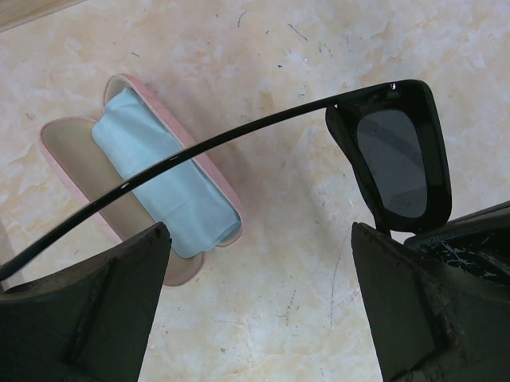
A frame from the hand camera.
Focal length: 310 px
what's the side-to-side gap from the fingers to the light blue cloth at (181, 198) 7 cm left
How far must you still advance to be level with the light blue cloth at (181, 198)? 8 cm
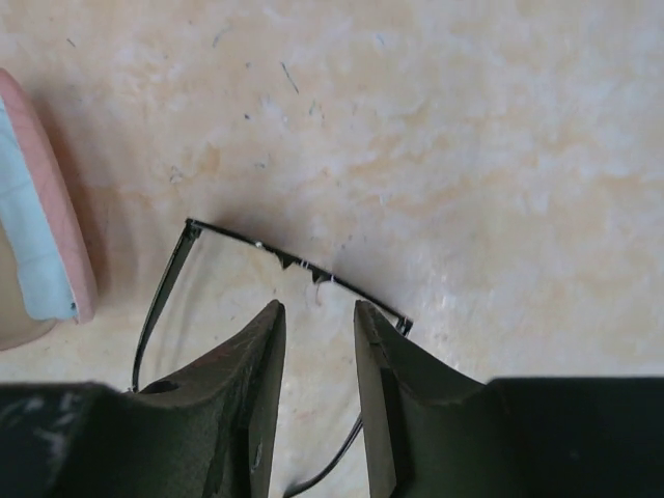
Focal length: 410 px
what's the side-to-side gap from the fingers to the light blue cloth at (43, 277) 18 cm left
How far must you still advance to be level with the light blue cloth at (43, 277)? 8 cm
